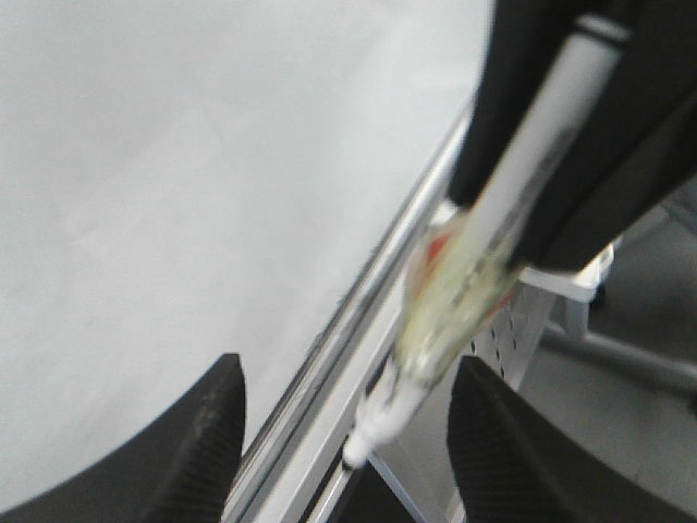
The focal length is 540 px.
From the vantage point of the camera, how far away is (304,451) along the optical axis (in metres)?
0.286

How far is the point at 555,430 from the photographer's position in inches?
3.28

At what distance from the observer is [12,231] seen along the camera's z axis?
13.6 cm

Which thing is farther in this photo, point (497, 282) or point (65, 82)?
point (65, 82)

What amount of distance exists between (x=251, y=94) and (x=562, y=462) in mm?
156

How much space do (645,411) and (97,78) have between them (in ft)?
3.576

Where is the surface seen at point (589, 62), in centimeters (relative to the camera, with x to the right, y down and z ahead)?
(4.1, -3.0, 9.3)

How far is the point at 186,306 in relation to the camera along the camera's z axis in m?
0.189

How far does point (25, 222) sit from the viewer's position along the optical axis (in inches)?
5.45

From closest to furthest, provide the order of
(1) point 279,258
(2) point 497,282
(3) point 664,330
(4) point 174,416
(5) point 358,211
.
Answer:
(4) point 174,416, (2) point 497,282, (1) point 279,258, (5) point 358,211, (3) point 664,330

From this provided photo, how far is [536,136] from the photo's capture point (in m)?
0.100

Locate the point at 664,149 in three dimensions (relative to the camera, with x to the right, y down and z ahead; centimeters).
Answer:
(5.7, -1.6, 9.7)

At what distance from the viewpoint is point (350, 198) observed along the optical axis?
257 millimetres

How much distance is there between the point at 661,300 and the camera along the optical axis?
1065 millimetres

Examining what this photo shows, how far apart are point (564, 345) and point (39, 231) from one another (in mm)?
1091

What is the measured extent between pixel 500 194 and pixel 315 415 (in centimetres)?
22.0

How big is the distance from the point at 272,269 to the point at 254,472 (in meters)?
0.095

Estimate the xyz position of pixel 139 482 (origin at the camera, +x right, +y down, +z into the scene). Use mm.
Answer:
(-26, 30, 67)

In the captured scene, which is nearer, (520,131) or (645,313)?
(520,131)

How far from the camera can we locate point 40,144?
0.137 meters

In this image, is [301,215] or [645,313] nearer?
[301,215]

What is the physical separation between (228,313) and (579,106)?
0.151m

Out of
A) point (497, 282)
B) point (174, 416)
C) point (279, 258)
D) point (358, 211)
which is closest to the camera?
point (174, 416)
